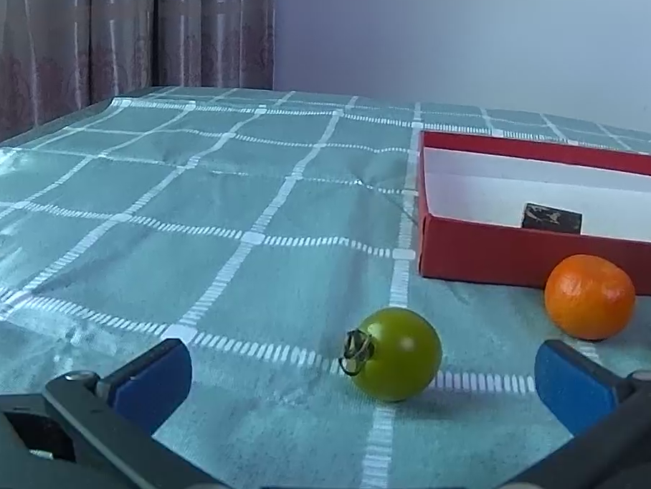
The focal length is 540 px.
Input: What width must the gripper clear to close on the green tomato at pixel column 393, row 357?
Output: Around 1.3 inches, I'd say.
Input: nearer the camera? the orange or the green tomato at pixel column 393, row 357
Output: The green tomato is nearer.
